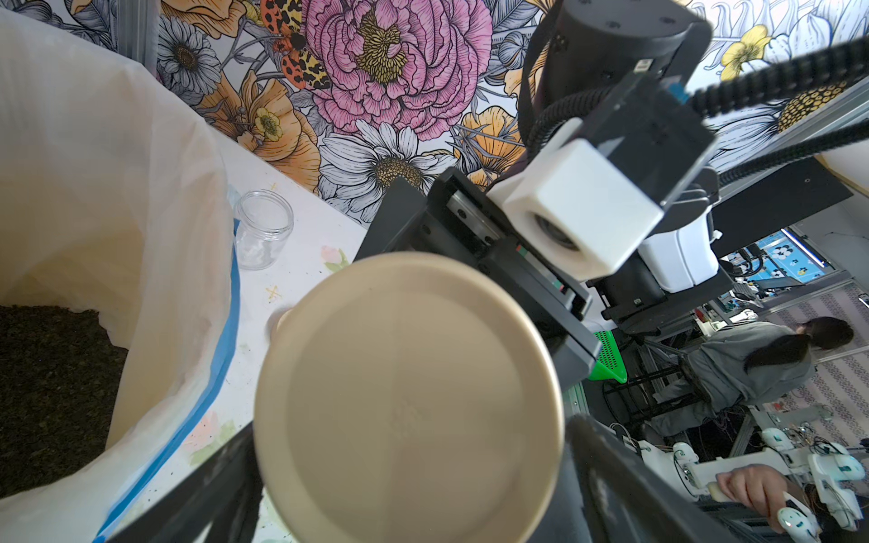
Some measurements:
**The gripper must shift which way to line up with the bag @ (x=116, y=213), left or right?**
left

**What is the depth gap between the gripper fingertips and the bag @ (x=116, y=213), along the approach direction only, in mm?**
178 mm

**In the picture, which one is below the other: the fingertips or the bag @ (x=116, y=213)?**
the fingertips

